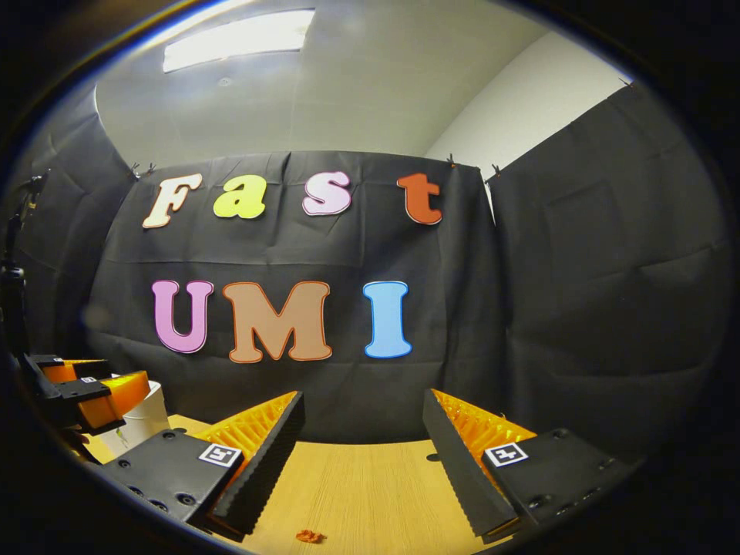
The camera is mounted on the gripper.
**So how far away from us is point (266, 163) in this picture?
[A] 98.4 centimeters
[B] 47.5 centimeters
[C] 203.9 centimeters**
[A]

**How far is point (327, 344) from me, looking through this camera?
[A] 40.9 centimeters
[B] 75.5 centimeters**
[B]

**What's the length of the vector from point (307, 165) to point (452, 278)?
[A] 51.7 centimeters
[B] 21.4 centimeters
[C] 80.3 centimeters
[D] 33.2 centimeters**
[C]

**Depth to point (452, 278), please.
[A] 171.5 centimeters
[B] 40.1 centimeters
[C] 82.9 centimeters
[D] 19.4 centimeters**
[C]

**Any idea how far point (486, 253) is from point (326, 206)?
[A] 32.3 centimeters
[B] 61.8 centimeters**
[B]

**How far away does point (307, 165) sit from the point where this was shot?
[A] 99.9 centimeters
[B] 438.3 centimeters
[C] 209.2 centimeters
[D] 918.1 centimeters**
[A]

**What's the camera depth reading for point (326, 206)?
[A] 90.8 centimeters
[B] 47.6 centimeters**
[A]

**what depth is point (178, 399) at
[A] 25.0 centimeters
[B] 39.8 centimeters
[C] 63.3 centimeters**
[C]

